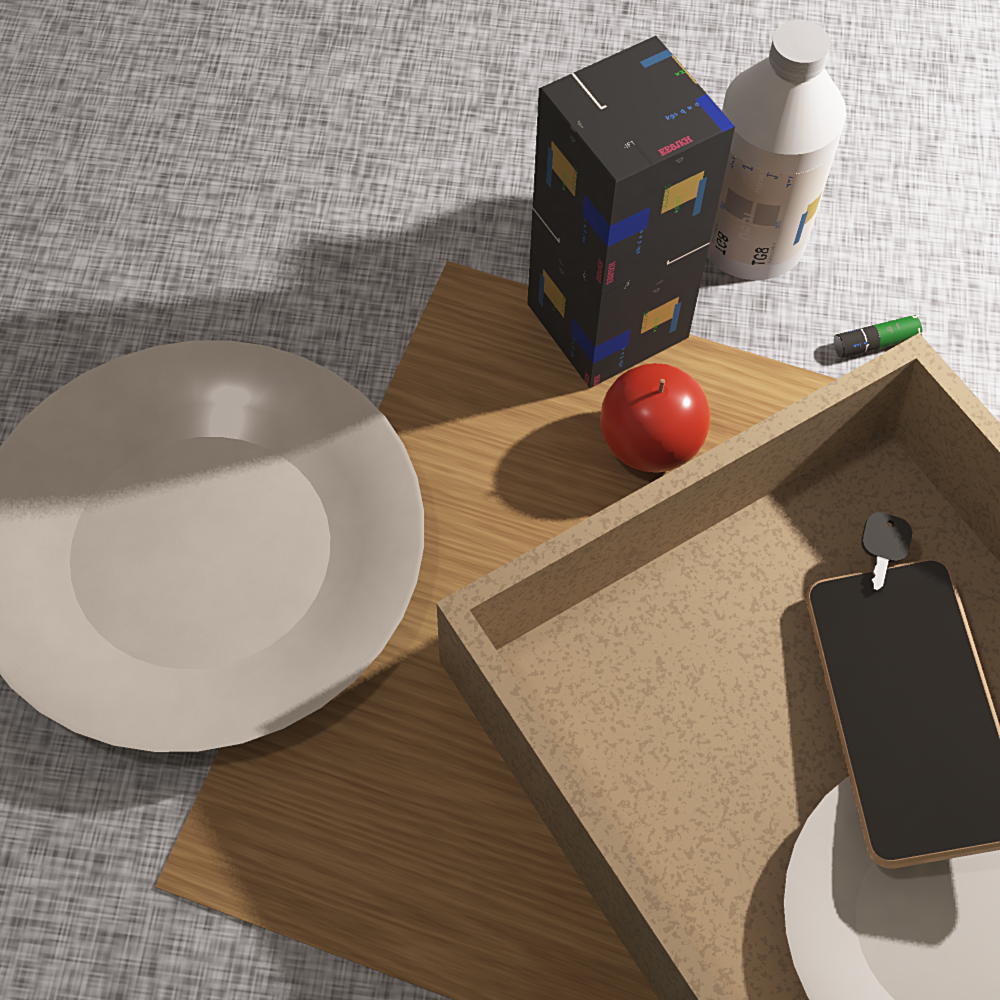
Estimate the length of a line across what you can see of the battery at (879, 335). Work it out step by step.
Actual span: about 5.3 cm
Endpoints: (835, 346), (921, 325)
Span in the image = sqrt((921 - 835)^2 + (346 - 325)^2) = 89 px
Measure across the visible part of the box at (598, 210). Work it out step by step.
Actual span: about 9.8 cm
Endpoints: (532, 207), (714, 216)
Span in the image = sqrt((714 - 532)^2 + (216 - 207)^2) = 182 px
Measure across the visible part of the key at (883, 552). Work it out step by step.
Actual span: about 2.2 cm
Endpoints: (862, 547), (903, 557)
Span in the image = sqrt((903 - 862)^2 + (557 - 547)^2) = 42 px
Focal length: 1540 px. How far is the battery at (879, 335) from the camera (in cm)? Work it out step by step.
Depth = focal length * actual span / span in the image = 1540 * 5.3 / 89 = 91.7 cm
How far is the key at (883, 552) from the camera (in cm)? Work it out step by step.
Depth = focal length * actual span / span in the image = 1540 * 2.2 / 42 = 80.7 cm
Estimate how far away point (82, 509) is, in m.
0.842
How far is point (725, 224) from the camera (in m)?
0.897
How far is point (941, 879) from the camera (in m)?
0.751
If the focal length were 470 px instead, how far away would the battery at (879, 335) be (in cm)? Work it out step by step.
Depth = focal length * actual span / span in the image = 470 * 5.3 / 89 = 28.0 cm
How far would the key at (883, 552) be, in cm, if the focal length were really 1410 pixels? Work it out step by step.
Depth = focal length * actual span / span in the image = 1410 * 2.2 / 42 = 73.9 cm
